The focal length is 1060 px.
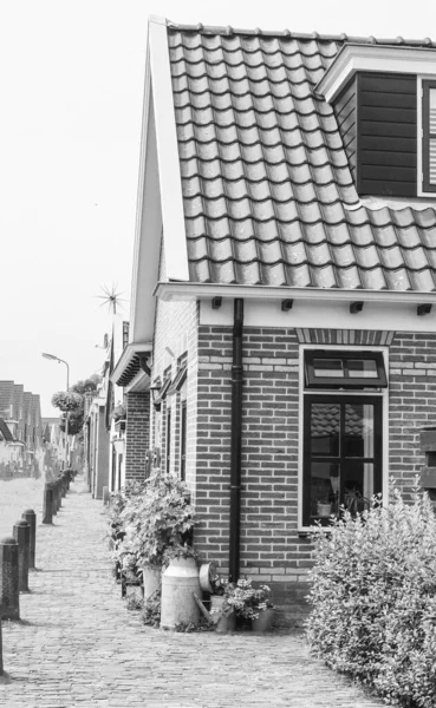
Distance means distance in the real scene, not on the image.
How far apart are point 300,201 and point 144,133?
3.77 m

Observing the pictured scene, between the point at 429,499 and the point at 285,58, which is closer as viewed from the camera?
the point at 429,499

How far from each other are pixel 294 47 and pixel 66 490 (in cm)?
3346

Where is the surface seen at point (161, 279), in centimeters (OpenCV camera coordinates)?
(-83, -110, 1560)

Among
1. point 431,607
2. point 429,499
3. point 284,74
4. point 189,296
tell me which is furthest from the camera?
point 284,74

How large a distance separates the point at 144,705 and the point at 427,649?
185 cm

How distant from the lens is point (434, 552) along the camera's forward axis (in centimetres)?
699

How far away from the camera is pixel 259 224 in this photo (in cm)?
1091

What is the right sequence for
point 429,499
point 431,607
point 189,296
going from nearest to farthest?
point 431,607, point 429,499, point 189,296

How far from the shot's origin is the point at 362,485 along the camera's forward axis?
1073cm

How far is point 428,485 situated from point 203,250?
3.52 m

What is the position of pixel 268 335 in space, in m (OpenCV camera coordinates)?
(0.51, -0.18, 10.59)

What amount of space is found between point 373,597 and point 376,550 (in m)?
0.35

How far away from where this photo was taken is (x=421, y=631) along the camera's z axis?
672cm

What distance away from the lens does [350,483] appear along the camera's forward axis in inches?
421

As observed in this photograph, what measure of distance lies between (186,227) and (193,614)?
12.5ft

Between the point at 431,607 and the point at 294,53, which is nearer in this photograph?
the point at 431,607

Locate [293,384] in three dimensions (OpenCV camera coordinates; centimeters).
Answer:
(76, 30, 1063)

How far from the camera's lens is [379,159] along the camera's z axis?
11.6 meters

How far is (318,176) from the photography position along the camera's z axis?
37.9ft

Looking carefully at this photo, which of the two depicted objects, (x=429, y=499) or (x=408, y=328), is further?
(x=408, y=328)

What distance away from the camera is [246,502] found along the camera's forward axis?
1045cm

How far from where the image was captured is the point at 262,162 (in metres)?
11.5
